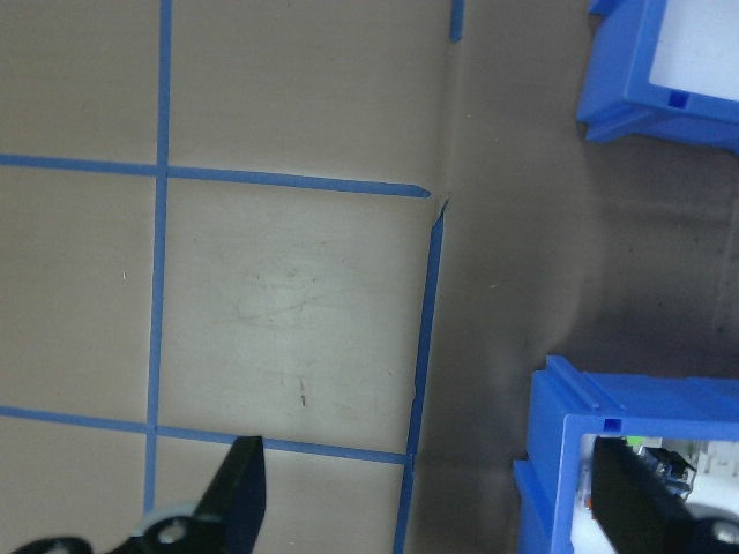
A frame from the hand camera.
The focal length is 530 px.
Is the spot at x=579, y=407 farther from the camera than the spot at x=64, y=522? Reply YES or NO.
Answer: NO.
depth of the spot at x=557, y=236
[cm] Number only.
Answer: 45.0
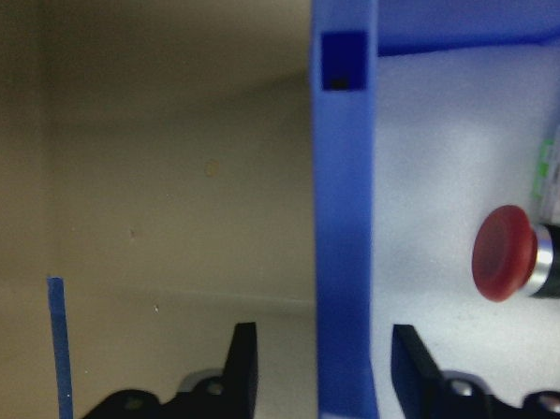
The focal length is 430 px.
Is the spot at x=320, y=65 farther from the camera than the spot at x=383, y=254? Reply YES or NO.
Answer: NO.
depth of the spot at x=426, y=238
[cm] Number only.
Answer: 19.6
